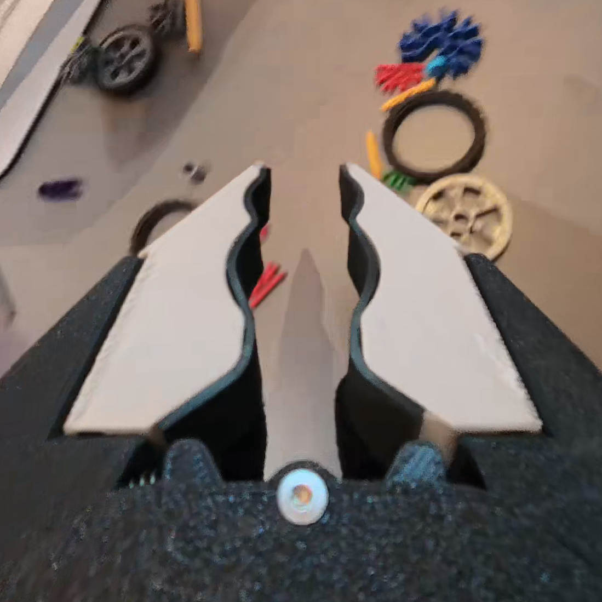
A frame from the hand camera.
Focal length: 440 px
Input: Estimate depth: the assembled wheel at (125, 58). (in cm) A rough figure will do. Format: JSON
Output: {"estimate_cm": 24}
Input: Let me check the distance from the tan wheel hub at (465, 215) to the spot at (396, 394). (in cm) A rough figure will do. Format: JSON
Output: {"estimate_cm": 13}
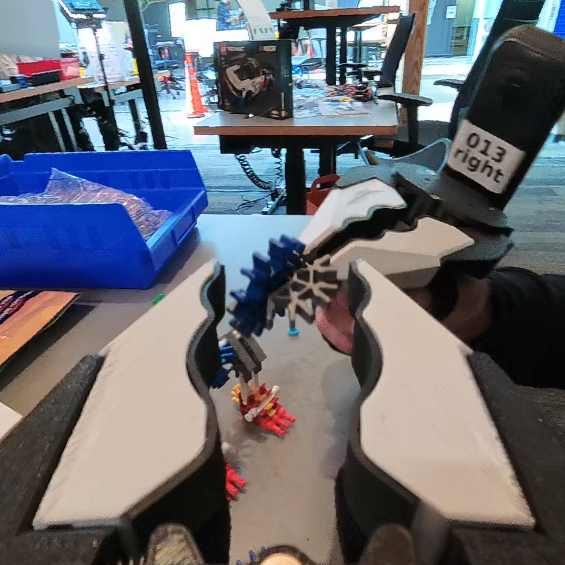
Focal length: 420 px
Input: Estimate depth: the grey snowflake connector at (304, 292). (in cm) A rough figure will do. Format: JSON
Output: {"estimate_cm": 15}
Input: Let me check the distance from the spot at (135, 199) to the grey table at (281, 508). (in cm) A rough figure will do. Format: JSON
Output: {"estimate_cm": 45}
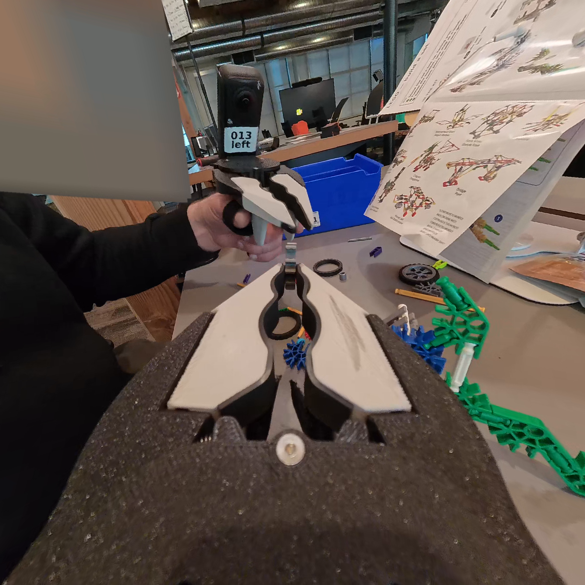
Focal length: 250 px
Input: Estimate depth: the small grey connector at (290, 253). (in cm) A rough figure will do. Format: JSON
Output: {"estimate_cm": 14}
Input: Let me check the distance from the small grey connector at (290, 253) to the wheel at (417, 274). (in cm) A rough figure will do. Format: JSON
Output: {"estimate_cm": 23}
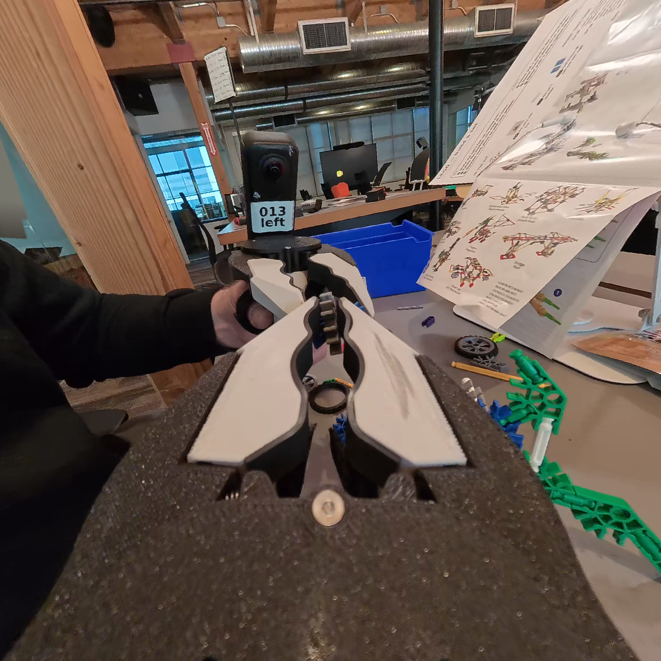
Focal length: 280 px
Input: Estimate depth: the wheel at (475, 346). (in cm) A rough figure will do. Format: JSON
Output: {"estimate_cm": 33}
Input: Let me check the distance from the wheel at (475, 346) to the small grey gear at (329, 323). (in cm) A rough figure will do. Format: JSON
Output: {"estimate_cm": 26}
